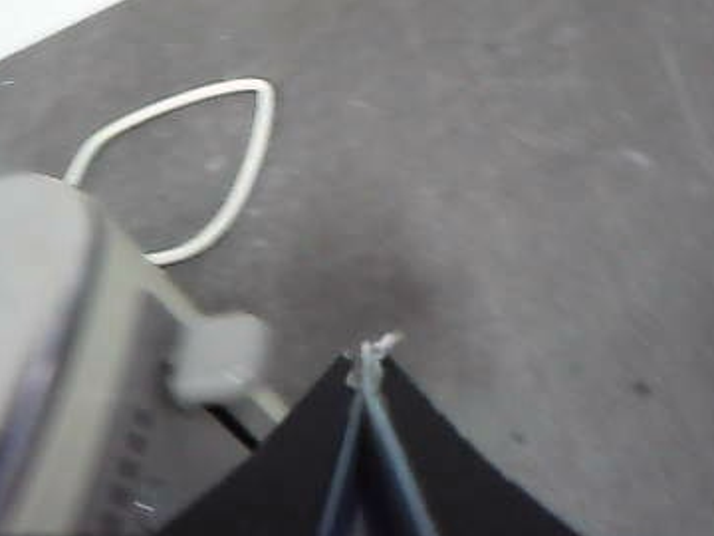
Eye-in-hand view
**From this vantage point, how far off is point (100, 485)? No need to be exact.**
Roughly 24 cm from the viewpoint.

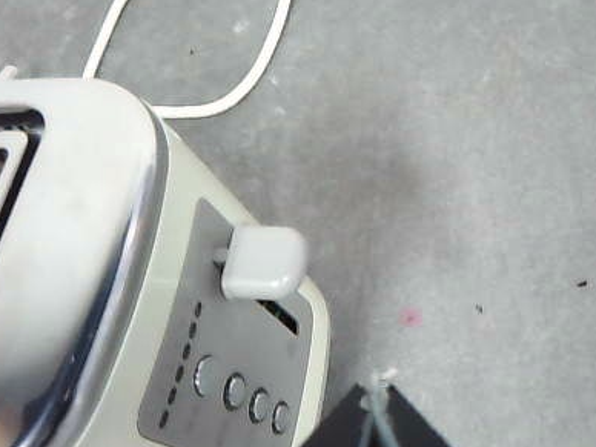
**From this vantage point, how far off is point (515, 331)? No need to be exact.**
Roughly 34 cm from the viewpoint.

